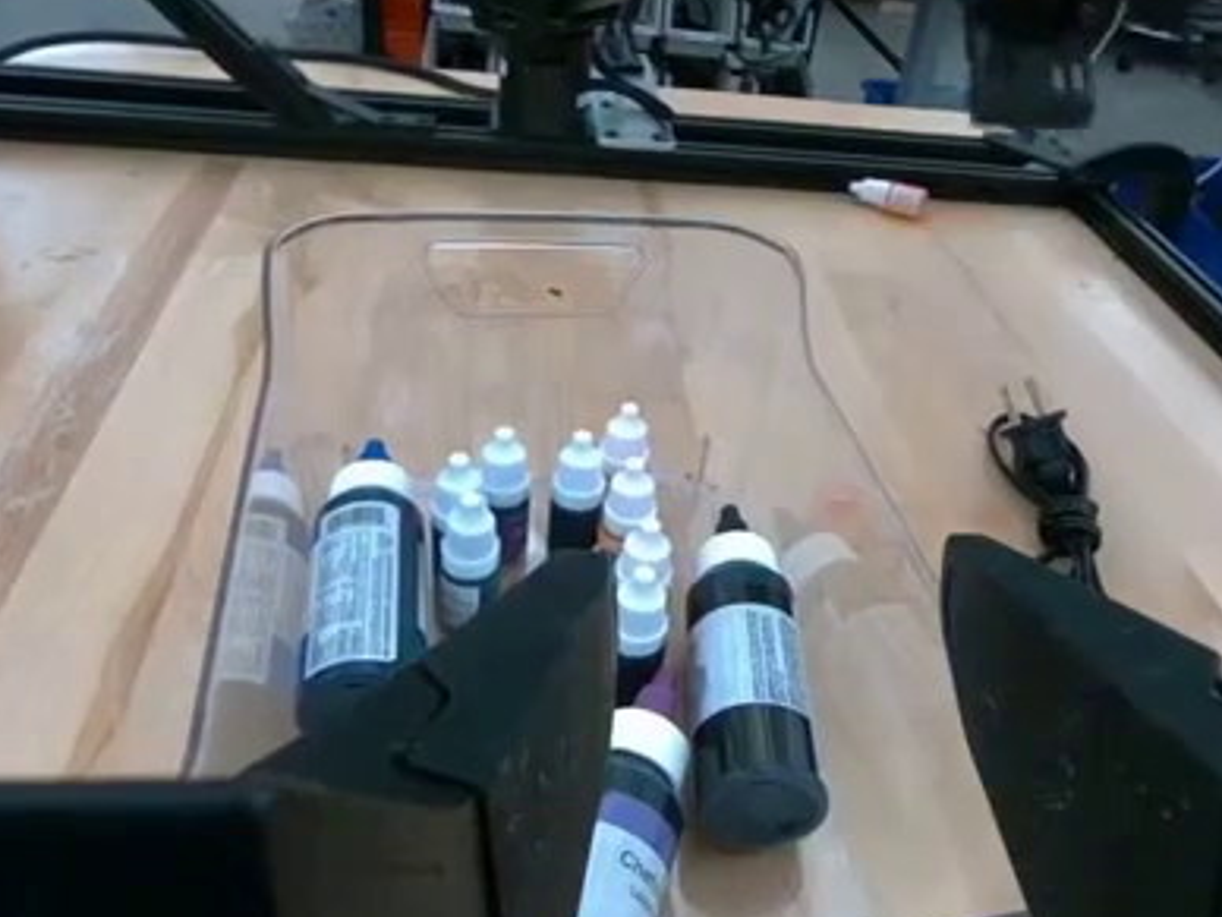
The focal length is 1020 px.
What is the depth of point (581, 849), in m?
0.09
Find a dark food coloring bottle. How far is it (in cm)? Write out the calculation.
Location: (760, 792)
Endpoints: (692, 680), (805, 674)
Size in pixels = sqrt((805 - 692)**2 + (680 - 674)**2) = 113 px
Actual size ~ 3.0 cm
Depth = focal length * actual size / size in pixels = 1020 * 3.0 / 113 = 27.1 cm
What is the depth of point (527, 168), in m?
0.61
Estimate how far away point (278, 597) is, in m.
0.30
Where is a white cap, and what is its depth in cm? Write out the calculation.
Location: (577, 467)
Endpoints: (577, 433), (577, 512)
Size in pixels = 512 - 433 = 79 px
Actual size ~ 2.6 cm
Depth = focal length * actual size / size in pixels = 1020 * 2.6 / 79 = 33.6 cm
